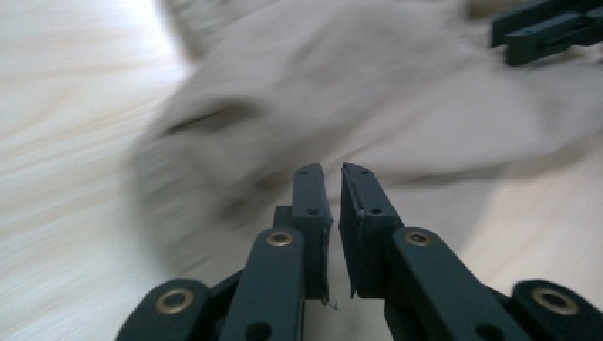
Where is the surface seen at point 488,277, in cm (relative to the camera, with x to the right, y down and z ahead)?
(8.5, 4.9, 13.9)

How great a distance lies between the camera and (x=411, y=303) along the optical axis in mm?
64

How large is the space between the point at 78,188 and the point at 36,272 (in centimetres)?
3.2

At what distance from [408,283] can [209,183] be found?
2.87 inches

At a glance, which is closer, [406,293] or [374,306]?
[406,293]

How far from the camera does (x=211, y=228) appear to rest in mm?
100

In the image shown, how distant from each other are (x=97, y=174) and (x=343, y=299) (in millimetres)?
106

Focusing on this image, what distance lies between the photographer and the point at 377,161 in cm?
14.8

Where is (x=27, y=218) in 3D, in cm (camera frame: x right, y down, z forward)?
(-9.6, 1.7, 10.7)

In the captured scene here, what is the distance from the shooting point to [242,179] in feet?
0.363

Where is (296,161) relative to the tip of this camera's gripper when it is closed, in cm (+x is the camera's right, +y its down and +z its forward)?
(-1.2, -1.1, 1.3)

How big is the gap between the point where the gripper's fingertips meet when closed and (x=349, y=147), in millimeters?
43

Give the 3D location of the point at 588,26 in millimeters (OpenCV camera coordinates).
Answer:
(185, -93, 199)

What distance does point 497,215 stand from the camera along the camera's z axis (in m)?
0.169

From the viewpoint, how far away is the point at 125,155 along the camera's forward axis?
0.413 ft

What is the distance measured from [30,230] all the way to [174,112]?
0.063 m

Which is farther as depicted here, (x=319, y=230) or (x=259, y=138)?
(x=259, y=138)

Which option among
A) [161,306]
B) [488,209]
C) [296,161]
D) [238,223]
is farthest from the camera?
[488,209]

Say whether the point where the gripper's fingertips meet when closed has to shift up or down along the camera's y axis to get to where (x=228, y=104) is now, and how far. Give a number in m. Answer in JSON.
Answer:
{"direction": "up", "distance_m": 0.034}

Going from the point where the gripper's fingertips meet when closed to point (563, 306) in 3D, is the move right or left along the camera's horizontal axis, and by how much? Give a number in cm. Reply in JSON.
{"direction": "right", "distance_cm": 3.4}

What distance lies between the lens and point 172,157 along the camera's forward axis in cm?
11.2

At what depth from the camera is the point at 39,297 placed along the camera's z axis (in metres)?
0.096

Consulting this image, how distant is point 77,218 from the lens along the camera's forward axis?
0.367 ft

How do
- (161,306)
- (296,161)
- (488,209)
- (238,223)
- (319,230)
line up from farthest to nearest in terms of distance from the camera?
(488,209) → (296,161) → (238,223) → (319,230) → (161,306)

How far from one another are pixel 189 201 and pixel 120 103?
0.077 meters

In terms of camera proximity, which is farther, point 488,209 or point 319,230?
point 488,209
